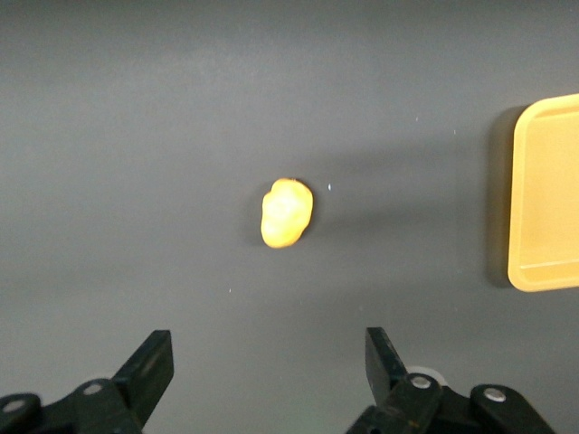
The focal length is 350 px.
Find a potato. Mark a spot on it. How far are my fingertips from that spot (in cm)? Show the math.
Where the fingertips would meet: at (270, 353), depth: about 16.4 cm
Potato: at (286, 213), depth: about 44.4 cm
Ahead = object depth - fingertip depth = 44.4 - 16.4 = 28.0 cm
Right of the fingertips: about 0.3 cm
Down from the fingertips: about -7.1 cm
Straight-line distance = sqrt(ahead^2 + right^2 + down^2) = sqrt(28.0^2 + 0.3^2 + (-7.1)^2) = 28.9 cm
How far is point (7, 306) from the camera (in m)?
0.557
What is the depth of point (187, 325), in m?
0.563
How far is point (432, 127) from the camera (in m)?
0.459
